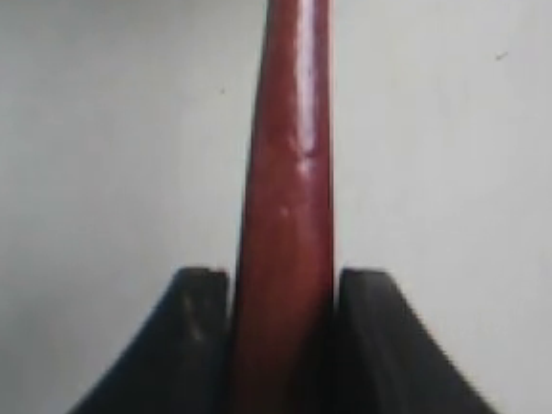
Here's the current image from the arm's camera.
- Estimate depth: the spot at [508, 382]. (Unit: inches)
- About 18.5 in.
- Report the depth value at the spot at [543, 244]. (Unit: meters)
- The spot at [543, 244] sits about 0.399 m away.
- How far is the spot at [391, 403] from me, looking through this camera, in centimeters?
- 8.7 cm.
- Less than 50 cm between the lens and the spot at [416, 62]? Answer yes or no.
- yes
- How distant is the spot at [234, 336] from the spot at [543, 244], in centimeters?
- roughly 31.3 cm
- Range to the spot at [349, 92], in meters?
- Approximately 0.271 m.
